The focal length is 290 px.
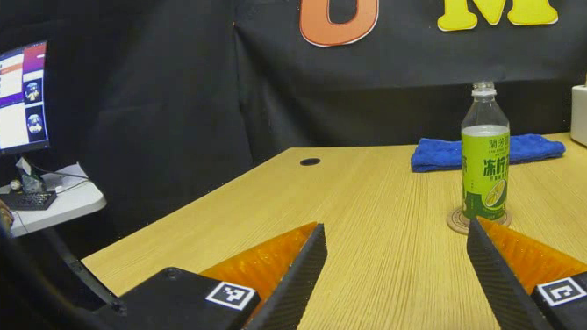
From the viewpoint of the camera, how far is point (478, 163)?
26.1 centimetres

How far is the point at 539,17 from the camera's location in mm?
389

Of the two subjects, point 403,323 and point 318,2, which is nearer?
point 403,323

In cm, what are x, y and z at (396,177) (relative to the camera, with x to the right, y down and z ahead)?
(19.0, 3.1, 50.4)

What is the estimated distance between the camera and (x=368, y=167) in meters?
0.593

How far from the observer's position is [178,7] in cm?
74.9

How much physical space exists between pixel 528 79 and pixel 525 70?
2.7cm

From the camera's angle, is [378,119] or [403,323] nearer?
[403,323]

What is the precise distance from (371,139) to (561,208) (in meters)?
0.567

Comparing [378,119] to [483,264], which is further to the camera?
[378,119]

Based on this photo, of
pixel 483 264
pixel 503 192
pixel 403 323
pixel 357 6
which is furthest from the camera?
pixel 357 6

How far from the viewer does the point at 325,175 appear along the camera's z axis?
587mm

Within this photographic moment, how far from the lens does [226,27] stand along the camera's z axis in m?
0.869

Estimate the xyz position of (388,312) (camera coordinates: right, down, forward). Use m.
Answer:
(0.067, 0.154, 0.212)

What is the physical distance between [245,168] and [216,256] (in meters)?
0.648

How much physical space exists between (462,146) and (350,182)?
0.875ft

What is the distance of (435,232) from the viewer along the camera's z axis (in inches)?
12.15

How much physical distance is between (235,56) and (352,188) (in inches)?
27.28

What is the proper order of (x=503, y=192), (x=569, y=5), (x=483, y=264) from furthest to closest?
1. (x=569, y=5)
2. (x=503, y=192)
3. (x=483, y=264)

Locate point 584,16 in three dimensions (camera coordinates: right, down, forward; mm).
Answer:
(696, -401, 306)

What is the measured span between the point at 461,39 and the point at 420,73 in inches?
5.90

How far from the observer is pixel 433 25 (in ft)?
1.833

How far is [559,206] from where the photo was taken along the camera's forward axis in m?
0.247
